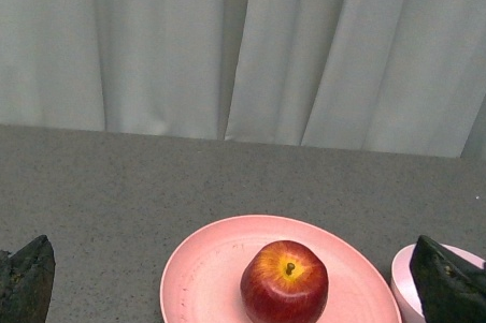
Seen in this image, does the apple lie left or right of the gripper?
Right
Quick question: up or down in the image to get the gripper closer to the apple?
Down
